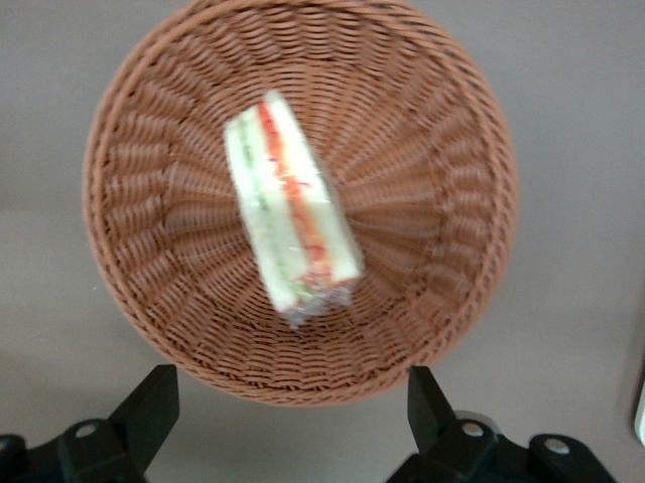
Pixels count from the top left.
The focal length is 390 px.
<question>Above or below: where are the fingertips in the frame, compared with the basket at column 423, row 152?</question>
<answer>The fingertips appear below the basket at column 423, row 152 in the frame.</answer>
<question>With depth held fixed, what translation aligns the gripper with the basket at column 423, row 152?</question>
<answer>Slide 3.4 inches right and 3.9 inches up.</answer>
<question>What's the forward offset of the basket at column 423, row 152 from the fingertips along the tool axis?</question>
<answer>Roughly 5.8 inches ahead of the tips.</answer>
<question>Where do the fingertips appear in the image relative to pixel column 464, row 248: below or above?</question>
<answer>The fingertips appear below pixel column 464, row 248 in the image.</answer>
